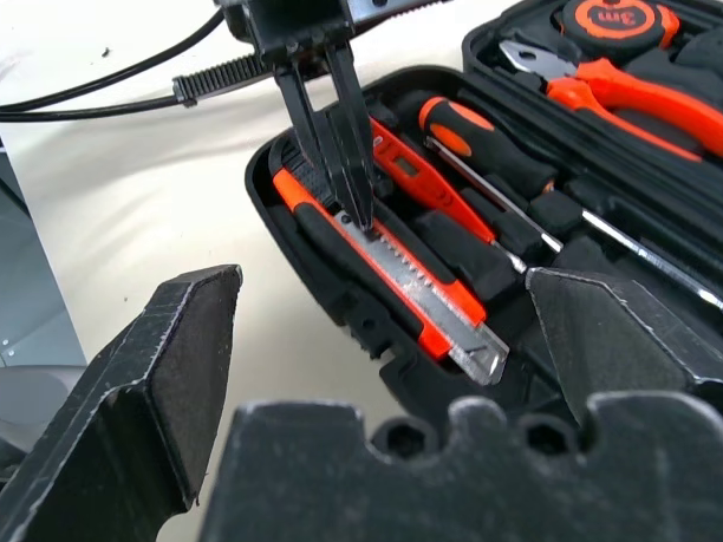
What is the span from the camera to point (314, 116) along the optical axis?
0.617 feet

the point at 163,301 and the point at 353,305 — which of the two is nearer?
the point at 163,301

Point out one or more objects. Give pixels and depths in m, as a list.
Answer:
- small all-orange screwdriver (414, 176): 0.229 m
- orange-black utility knife (397, 263): 0.198 m

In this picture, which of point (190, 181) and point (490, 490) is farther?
point (190, 181)

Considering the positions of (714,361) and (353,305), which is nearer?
(714,361)

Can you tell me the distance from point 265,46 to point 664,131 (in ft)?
0.639

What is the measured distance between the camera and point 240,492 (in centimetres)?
4.4

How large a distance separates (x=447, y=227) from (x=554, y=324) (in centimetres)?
12.1

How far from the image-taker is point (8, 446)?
0.893 feet

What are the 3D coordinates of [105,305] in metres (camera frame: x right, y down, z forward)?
(-0.128, 0.017, 0.232)

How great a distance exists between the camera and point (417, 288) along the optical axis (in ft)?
0.628

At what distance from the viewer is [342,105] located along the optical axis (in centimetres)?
18.8

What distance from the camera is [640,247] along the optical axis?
0.196 m

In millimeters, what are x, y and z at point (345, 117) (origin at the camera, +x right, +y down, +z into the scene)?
(-6, -62, 188)

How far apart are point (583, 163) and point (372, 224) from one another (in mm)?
103

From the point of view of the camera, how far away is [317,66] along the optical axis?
18.6cm

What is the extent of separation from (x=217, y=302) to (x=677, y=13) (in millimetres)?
327

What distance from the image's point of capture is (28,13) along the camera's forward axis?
1.409 ft
